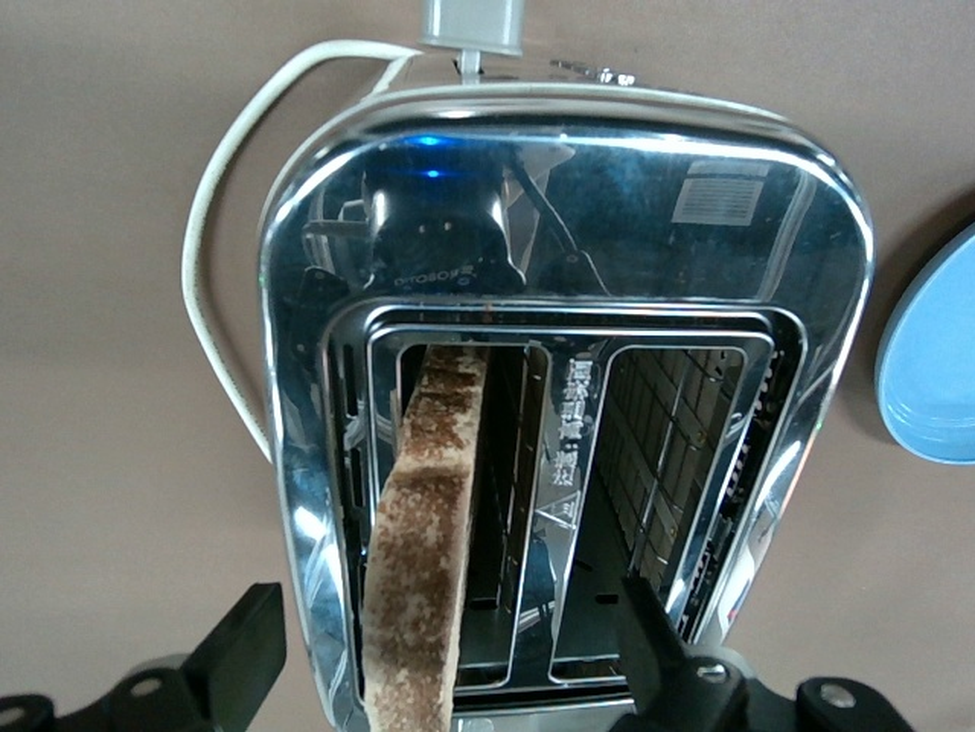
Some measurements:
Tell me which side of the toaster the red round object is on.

The round object is blue, not red, and it is to the right of the toaster.

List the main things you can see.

Toaster, bread slice, white cord, blue round object, black gripper fingers

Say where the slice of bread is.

In the toaster's left slot

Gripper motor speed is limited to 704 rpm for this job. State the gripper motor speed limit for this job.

The gripper motor speed limit is 704 rpm.

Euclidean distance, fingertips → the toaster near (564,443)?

53 millimetres

